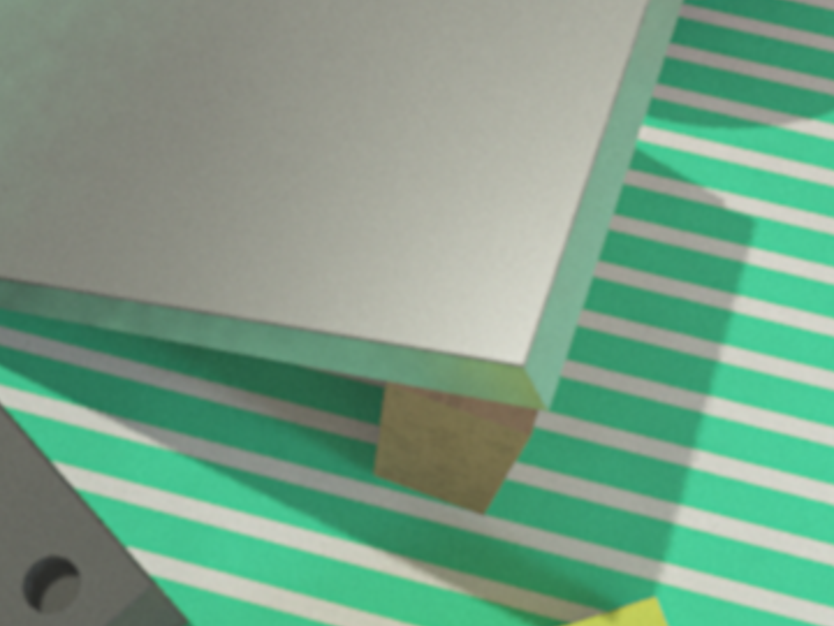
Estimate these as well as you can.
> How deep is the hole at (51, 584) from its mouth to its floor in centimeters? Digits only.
0.8
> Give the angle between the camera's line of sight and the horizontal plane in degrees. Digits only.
66
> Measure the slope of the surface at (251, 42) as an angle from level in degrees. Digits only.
25
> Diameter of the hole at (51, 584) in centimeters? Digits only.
1.2
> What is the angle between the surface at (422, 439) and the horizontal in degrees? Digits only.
90
